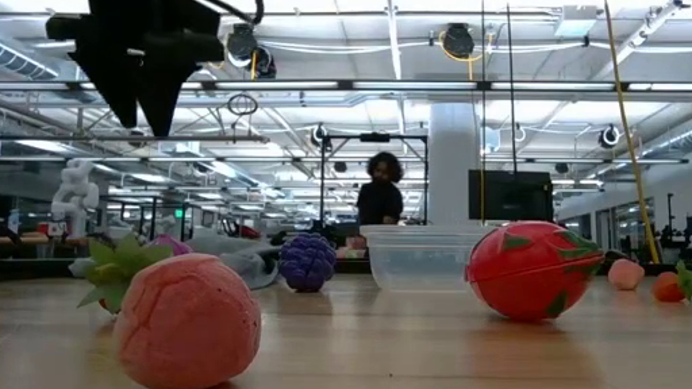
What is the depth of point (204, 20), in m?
0.427
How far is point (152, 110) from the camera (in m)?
0.393
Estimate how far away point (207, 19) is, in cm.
42.9
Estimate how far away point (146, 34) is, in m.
0.344
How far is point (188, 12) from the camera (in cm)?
40.8
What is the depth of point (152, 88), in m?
0.381
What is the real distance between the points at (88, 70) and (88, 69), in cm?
0.2
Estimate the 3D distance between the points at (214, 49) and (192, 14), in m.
0.079
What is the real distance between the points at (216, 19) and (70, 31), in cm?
12.5
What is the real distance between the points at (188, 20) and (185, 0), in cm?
1.7
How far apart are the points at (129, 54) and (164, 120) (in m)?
0.084
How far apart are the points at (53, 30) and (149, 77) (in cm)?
11.9
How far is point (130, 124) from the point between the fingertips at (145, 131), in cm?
2.5
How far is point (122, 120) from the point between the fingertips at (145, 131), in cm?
2.7
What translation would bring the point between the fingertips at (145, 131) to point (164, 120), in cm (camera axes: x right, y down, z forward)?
3.1, -0.6, -2.2
